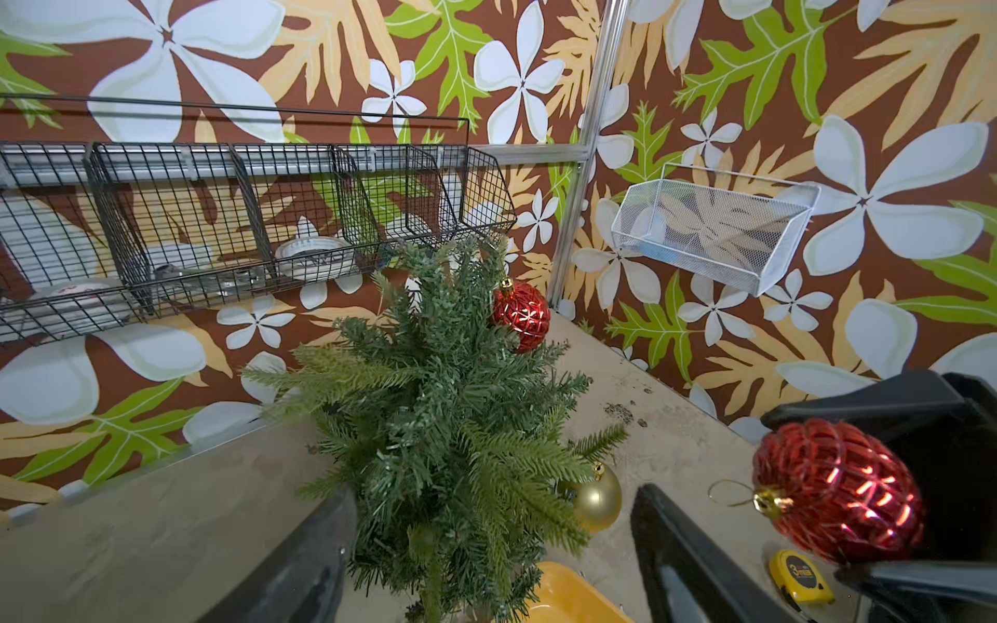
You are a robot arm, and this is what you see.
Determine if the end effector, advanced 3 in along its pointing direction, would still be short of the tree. Yes
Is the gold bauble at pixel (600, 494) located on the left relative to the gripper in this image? No
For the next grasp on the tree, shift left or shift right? Hmm, left.
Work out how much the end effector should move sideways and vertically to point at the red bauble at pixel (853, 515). 5.3 in right and 1.4 in down, roughly.
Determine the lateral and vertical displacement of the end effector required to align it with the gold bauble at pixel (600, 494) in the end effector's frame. It's 3.5 in right and 7.1 in down.
